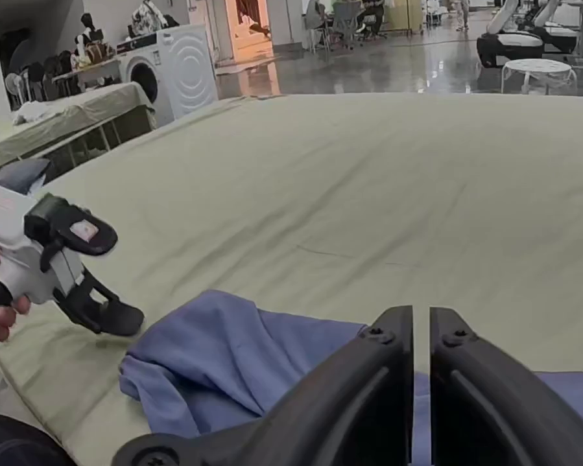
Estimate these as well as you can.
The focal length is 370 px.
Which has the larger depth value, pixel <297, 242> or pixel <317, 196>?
pixel <317, 196>
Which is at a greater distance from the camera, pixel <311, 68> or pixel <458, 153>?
pixel <311, 68>
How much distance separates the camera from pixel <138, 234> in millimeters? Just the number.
600
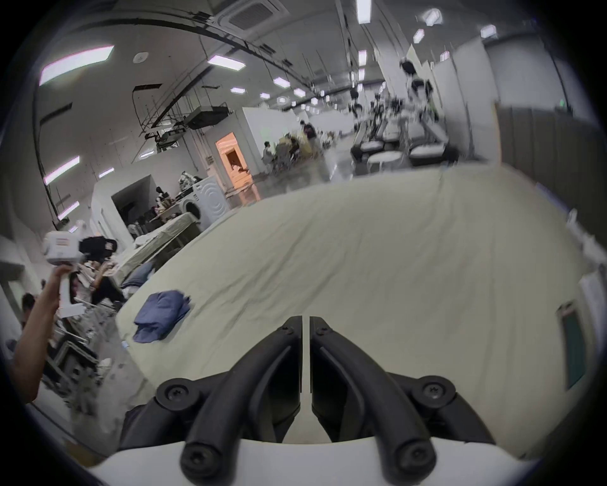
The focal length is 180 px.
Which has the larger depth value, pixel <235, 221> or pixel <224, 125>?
pixel <224, 125>
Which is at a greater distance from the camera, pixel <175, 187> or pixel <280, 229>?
pixel <175, 187>
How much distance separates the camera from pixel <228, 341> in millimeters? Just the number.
310
